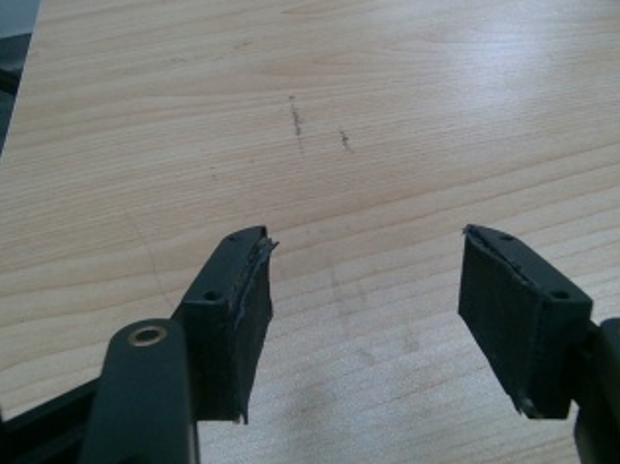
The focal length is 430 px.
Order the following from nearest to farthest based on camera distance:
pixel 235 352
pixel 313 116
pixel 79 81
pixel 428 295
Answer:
pixel 235 352
pixel 428 295
pixel 313 116
pixel 79 81

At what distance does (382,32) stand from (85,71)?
17.3 centimetres

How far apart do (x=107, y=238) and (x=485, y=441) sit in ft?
0.531

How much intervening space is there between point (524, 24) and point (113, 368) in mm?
269

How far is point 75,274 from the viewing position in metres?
0.174

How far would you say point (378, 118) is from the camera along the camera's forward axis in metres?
0.206

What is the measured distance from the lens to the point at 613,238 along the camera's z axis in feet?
0.525

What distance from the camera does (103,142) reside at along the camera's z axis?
0.215 m

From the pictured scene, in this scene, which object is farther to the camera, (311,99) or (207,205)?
(311,99)

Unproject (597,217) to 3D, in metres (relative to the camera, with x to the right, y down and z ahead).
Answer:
(0.114, -0.006, 0.166)

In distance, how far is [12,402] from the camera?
148mm

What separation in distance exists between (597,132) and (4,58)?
1.495 m

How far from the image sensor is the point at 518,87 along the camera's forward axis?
0.210m

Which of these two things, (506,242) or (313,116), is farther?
(313,116)

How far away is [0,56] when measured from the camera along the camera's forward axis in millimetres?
1212

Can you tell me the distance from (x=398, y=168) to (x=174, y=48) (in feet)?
0.518

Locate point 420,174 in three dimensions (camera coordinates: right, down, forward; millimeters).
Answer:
(48, -25, 186)

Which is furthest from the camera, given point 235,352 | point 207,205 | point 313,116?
point 313,116

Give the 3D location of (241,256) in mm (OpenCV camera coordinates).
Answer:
(-14, 5, 89)

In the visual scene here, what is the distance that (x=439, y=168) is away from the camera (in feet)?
0.612

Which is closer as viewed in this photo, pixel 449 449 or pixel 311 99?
pixel 449 449

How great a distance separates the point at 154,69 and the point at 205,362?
8.52 inches

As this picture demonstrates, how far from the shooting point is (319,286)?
161mm
